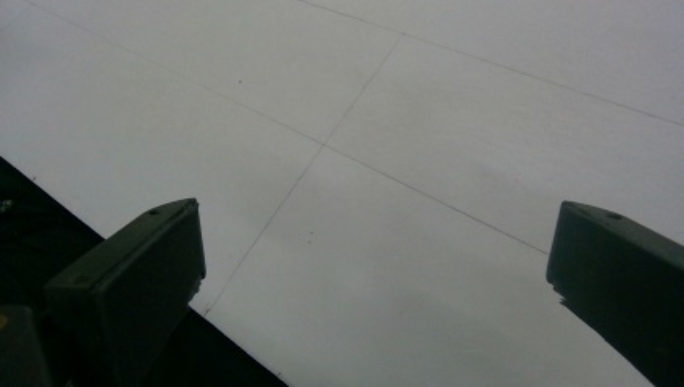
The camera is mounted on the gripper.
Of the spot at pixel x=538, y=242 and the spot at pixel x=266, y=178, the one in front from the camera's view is the spot at pixel x=538, y=242.
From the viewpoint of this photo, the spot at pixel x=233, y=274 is 17.9 cm away.
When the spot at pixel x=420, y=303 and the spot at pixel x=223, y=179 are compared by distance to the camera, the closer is the spot at pixel x=420, y=303.
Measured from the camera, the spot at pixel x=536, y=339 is 14.8 cm away.
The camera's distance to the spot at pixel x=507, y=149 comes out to 18.3 cm.
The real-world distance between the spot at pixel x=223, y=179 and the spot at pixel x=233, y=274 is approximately 5.6 cm.
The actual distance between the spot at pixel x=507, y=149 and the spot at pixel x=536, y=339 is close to 9.2 cm.
